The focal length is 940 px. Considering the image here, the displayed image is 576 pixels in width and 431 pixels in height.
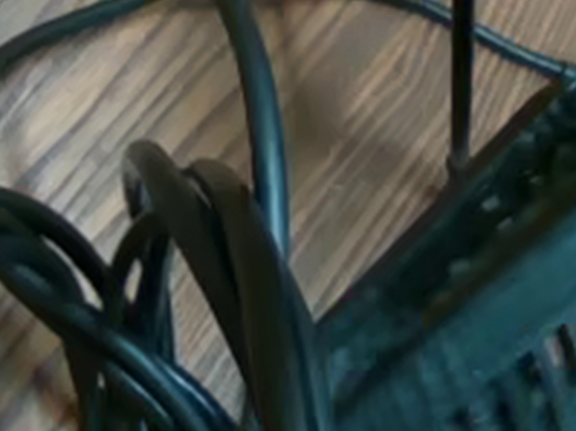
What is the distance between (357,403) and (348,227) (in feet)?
0.490

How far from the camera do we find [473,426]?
11.3cm

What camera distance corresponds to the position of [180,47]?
245 millimetres

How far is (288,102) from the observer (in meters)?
0.258

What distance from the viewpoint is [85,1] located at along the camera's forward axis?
235 millimetres

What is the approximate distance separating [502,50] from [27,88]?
0.150 meters

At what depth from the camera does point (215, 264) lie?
0.100m

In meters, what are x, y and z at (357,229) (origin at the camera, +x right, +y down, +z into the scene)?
(0.020, 0.004, 0.262)

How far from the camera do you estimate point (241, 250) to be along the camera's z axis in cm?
9.6

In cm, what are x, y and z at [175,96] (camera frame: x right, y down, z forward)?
(-2.8, -3.0, 24.2)

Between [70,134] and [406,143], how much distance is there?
0.099 m

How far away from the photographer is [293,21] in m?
0.263

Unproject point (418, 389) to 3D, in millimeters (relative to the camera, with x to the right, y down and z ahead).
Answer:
(15, 20, 110)

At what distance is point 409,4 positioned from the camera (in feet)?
0.924

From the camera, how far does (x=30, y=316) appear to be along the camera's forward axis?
0.213 meters
